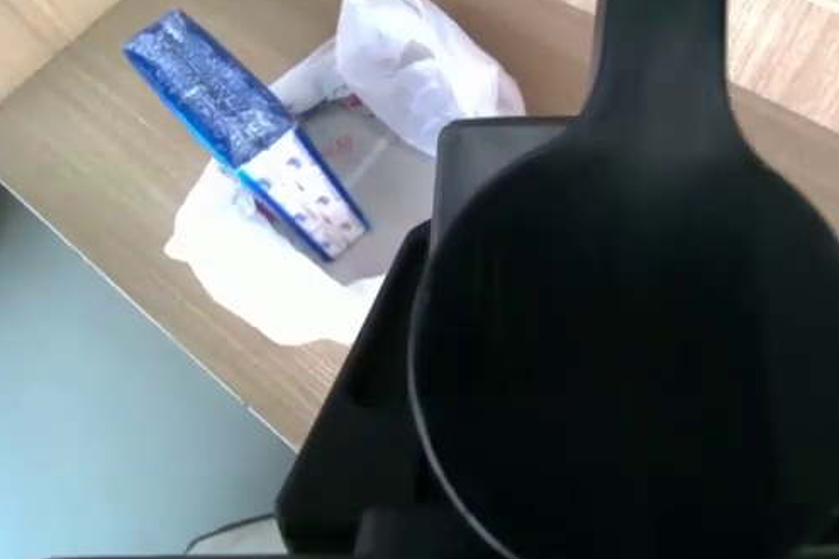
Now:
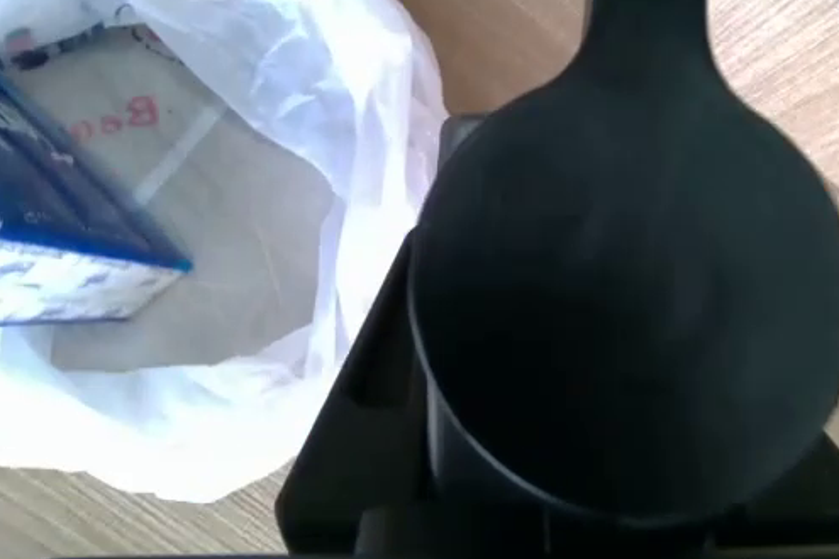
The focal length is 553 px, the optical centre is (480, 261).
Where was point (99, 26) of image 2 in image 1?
[324, 100]
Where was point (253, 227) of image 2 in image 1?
[406, 203]
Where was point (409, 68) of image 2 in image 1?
[496, 94]
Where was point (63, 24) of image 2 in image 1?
[306, 102]
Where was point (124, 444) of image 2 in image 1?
[332, 291]
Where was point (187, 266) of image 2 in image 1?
[367, 227]
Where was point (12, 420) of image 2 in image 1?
[277, 275]
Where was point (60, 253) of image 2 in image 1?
[311, 164]
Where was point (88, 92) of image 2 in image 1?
[317, 137]
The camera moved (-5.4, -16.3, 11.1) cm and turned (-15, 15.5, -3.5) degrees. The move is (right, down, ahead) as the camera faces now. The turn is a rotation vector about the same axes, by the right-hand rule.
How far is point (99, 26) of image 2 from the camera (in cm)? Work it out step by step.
Match in image 1: (324, 100)
Lens distortion: small
Without the rotation = (324, 100) rotated by (15, -15.5, 3.5) degrees = (126, -129)
Parallax in y = -129 − 26 = -155 px
Pixels from centre = -129 − 261 = -390 px
Depth = (focal length × move down − pixels from centre × move ahead) / parallax = (553 × (-16.3) − (-390) × 11.1) / (-155) = (-9013.9 − (-4329)) / (-155) = -4684.9 / (-155) = 30.2 cm
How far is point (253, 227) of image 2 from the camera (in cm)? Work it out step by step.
Match in image 1: (406, 203)
Lens distortion: small
Without the rotation = (406, 203) rotated by (15, -15.5, 3.5) degrees = (241, 26)
Parallax in y = 26 − 227 = -201 px
Pixels from centre = 26 − 261 = -235 px
Depth = (focal length × move down − pixels from centre × move ahead) / parallax = (553 × (-16.3) − (-235) × 11.1) / (-201) = (-9013.9 − (-2608.5)) / (-201) = -6405.4 / (-201) = 31.9 cm
